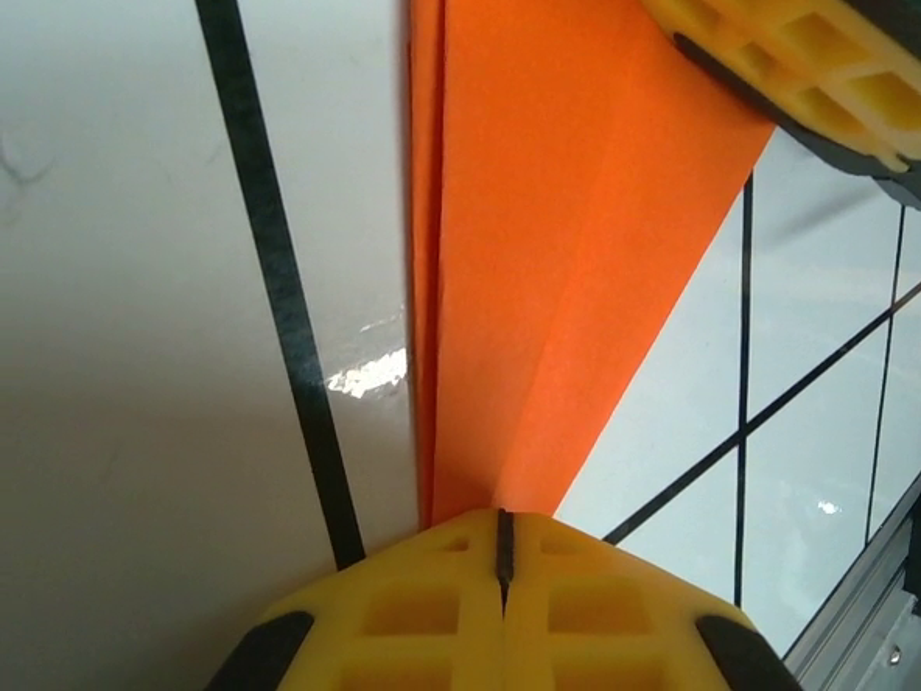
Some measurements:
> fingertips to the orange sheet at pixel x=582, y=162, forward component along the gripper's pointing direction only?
It's 23 mm.
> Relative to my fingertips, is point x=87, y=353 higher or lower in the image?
Point x=87, y=353 is higher in the image.
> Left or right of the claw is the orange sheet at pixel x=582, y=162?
Pretty sure it's right.
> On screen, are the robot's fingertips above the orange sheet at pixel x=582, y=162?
No.
